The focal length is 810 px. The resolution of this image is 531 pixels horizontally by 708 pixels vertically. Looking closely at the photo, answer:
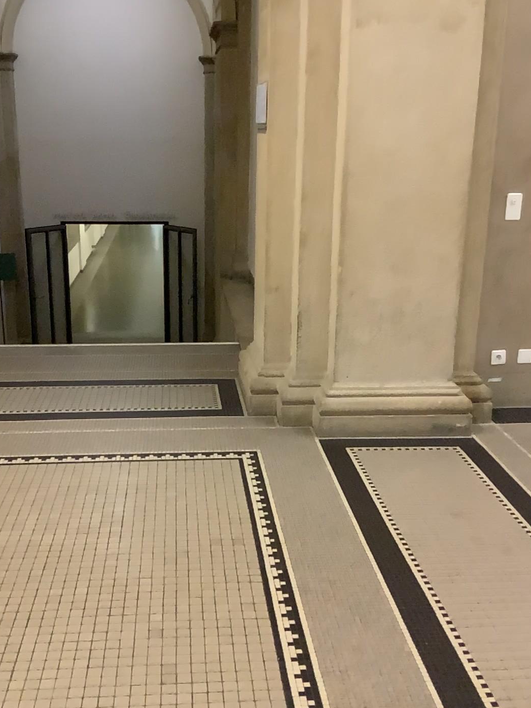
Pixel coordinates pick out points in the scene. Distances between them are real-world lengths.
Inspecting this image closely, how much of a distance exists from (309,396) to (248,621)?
188 cm

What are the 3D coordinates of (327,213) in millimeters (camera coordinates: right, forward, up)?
(322, 4199, 725)

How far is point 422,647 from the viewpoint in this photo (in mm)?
2565

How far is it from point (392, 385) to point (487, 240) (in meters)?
0.96

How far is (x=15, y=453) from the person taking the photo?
13.1 ft

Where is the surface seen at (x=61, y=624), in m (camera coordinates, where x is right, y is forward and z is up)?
(-0.67, 2.62, -0.88)

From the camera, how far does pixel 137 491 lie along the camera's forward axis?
3.63 metres

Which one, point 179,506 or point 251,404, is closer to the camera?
point 179,506

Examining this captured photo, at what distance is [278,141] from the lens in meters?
4.40

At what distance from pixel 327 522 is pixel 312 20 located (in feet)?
8.17

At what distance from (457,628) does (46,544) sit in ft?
5.08

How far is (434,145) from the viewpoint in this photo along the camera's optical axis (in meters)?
4.06

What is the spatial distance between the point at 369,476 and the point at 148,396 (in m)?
1.61

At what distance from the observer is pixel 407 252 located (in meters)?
4.18

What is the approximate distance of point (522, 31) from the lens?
4235 mm

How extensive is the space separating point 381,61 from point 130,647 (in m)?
2.86

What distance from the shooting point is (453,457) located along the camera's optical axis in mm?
4059

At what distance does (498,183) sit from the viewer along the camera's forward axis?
444cm

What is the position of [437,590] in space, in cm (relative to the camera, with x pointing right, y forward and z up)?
(61, 289, -83)
